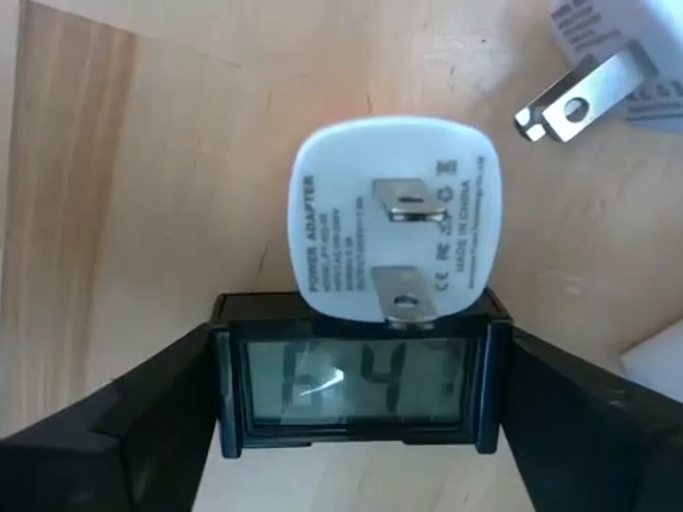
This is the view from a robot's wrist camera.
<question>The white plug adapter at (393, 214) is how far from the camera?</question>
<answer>About 2.5in.</answer>
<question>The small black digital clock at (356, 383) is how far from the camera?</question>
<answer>About 3.7in.</answer>
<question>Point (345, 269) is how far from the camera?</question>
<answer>About 2.6in.</answer>
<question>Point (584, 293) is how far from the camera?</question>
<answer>About 4.2in.</answer>
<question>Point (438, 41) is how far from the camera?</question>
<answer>About 3.4in.</answer>
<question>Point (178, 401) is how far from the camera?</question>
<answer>About 2.9in.</answer>
